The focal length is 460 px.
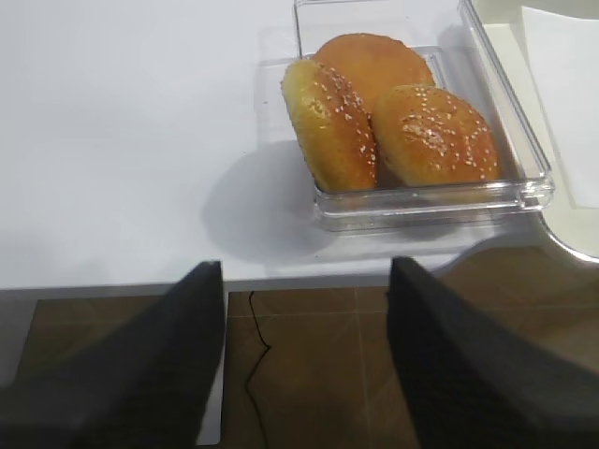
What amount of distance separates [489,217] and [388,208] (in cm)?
7.5

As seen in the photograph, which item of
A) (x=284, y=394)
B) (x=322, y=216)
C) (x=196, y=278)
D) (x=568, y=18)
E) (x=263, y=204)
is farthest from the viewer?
(x=284, y=394)

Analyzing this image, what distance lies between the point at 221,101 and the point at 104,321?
91.3 centimetres

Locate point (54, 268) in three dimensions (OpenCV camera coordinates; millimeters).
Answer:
(-153, 41, 287)

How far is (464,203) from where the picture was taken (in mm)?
252

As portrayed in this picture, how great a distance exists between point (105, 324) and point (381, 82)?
1.006 m

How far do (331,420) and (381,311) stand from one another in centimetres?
26.7

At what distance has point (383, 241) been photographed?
0.288m

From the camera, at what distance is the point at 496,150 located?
28.1 cm

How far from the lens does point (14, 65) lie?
0.388 meters

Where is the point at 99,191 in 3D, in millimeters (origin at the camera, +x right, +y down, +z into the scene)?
(-138, -8, 317)

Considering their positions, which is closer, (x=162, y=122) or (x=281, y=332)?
(x=162, y=122)

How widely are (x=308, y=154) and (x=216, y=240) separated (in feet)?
0.289

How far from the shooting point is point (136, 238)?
11.67 inches

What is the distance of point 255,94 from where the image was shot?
36.8 centimetres

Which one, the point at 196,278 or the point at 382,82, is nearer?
the point at 196,278

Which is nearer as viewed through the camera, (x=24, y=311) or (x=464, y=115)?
(x=464, y=115)

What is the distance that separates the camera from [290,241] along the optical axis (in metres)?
0.292

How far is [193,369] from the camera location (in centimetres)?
9.1

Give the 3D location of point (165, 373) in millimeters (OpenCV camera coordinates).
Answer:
(-21, 27, 72)

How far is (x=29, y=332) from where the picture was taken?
1.090m

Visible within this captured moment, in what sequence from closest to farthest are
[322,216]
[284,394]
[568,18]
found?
1. [322,216]
2. [568,18]
3. [284,394]
